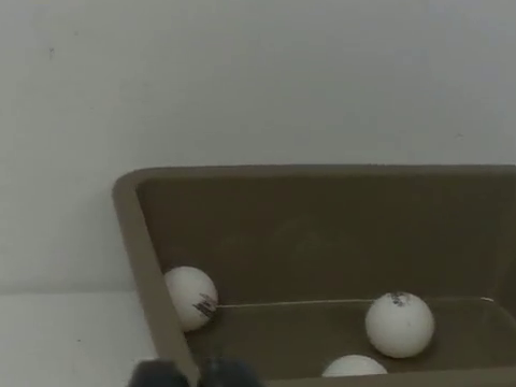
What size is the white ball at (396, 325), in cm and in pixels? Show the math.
Real size ≈ 3.9 cm
Opposite edges: (366, 325), (433, 325)
Apparent size = 433 - 366 = 67 px
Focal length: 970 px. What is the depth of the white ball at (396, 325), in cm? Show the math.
Depth = focal length × real size / apparent size = 970 × 3.9 / 67 = 56.5 cm
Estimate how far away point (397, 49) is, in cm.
58.9
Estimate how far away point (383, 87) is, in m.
0.600
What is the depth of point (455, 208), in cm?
62.4
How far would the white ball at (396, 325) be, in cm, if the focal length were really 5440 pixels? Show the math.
Depth = focal length × real size / apparent size = 5440 × 3.9 / 67 = 316.7 cm
